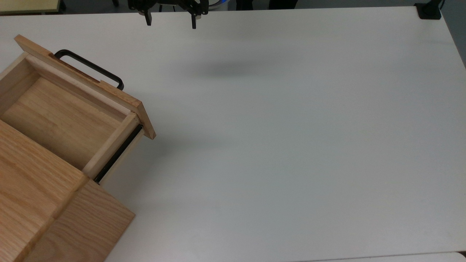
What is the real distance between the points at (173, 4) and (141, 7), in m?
0.06
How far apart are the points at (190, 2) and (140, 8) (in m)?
0.10
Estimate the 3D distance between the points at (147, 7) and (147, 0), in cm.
1.9
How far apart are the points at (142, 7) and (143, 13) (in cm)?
2.2
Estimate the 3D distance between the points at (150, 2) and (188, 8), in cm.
7.1
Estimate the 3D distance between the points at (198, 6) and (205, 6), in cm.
2.3
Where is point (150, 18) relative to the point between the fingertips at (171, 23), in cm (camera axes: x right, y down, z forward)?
-4.2, -0.9, -0.4
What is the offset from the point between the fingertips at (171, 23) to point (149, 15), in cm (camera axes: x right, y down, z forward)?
-4.2, -1.1, -1.5
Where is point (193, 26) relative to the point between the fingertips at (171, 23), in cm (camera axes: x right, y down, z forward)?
4.7, 0.9, -1.0
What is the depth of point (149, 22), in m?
0.66
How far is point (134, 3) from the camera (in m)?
0.61
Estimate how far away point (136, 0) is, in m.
0.62
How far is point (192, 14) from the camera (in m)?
0.63
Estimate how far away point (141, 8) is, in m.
0.62
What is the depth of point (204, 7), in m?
0.61
